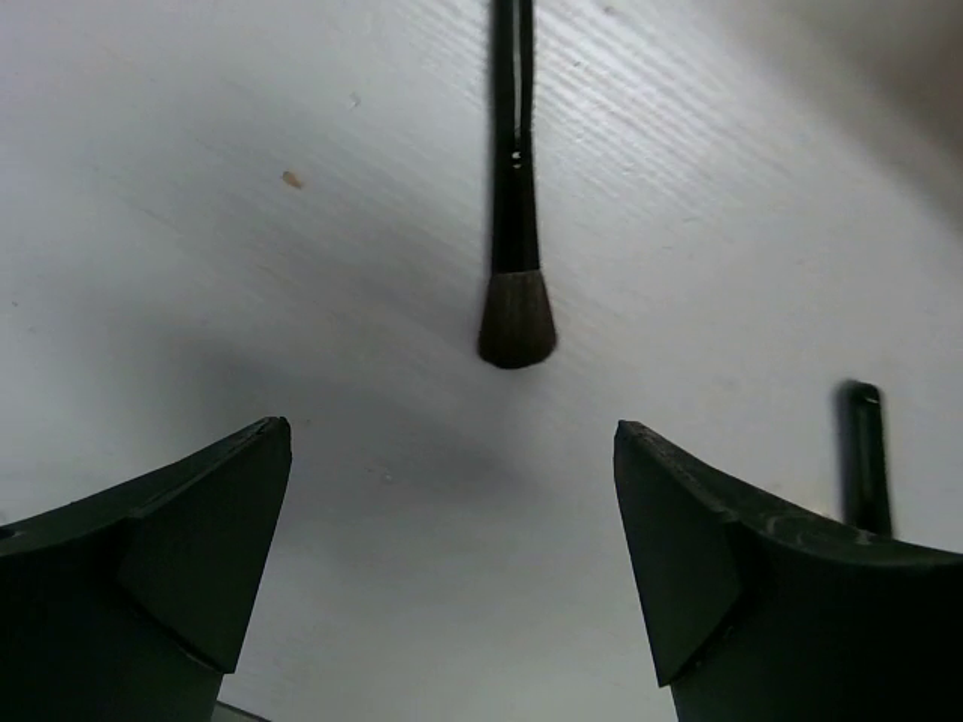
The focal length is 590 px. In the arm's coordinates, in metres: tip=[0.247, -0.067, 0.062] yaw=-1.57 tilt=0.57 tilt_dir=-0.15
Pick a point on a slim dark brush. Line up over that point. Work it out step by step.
Slim dark brush: pixel (516, 339)
Where the gripper would land: (441, 369)
Offset right in the image: about 0.024 m
Offset up in the image: about 0.013 m
Image right, in the arm's axes = (cos(yaw), sin(yaw)) = (cos(-1.57), sin(-1.57)) = (0.001, -1.000)
Image up, in the arm's axes = (-sin(yaw), cos(yaw)) = (1.000, 0.001)
Move = offset right * image right + offset up * image up = 0.024 * (0.001, -1.000) + 0.013 * (1.000, 0.001) = (0.013, -0.024) m
Goal = tip + move = (0.247, -0.067) + (0.013, -0.024) = (0.260, -0.091) m
Length of the move = sqrt(0.013^2 + (-0.024)^2) = 0.027 m
Lined up before moving (within 0.02 m)? 0.027 >= 0.02, so no
